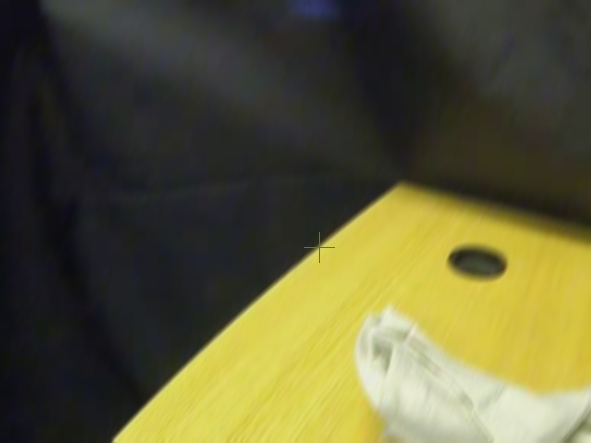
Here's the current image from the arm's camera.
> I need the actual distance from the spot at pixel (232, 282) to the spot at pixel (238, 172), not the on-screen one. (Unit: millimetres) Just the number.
173
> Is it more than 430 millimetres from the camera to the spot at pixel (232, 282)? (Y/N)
Y
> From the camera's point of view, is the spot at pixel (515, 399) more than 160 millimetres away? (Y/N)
Y
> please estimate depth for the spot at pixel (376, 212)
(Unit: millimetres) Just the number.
518
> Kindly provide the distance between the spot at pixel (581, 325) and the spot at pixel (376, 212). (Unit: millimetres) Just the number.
255
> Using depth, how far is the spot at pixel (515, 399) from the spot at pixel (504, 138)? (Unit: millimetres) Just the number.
308
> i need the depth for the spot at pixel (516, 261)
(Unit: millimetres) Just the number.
426
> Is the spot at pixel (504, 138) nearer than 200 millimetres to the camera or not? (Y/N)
N
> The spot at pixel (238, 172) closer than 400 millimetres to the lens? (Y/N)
N
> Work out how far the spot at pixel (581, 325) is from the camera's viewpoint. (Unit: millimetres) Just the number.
327
